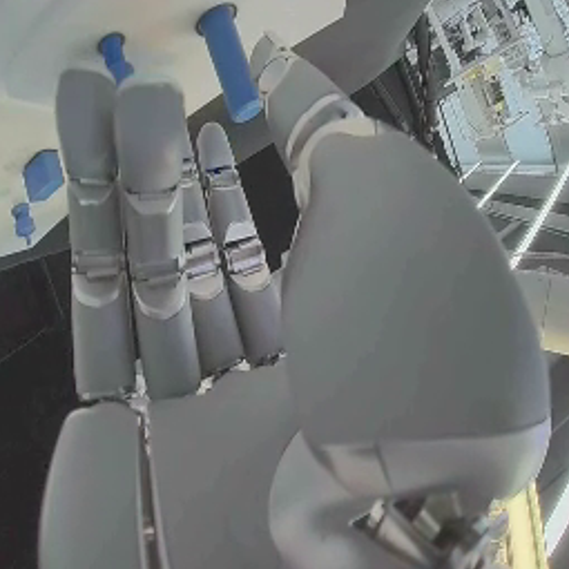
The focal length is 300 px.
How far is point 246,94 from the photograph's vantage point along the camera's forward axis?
0.388 ft

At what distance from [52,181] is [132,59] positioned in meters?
0.07

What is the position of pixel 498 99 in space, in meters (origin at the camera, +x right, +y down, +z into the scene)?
(2.236, -1.404, 2.338)

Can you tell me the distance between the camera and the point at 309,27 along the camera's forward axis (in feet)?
0.63

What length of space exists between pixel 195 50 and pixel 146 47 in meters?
0.04

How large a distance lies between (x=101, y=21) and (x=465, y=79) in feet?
10.98

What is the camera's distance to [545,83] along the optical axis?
74.97 inches

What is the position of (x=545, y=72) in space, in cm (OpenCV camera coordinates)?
(249.1, -142.5, 183.7)

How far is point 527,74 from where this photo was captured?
6.719 feet

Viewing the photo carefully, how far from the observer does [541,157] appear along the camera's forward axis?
9.458ft

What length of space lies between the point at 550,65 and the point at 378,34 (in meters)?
3.02

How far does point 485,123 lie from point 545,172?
4.533ft

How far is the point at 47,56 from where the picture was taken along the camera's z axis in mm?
80

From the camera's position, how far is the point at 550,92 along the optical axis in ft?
6.26

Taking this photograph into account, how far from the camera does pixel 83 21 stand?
7.6cm

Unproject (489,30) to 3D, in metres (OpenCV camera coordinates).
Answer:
(2.219, -2.033, 2.201)

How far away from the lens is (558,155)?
8.579ft
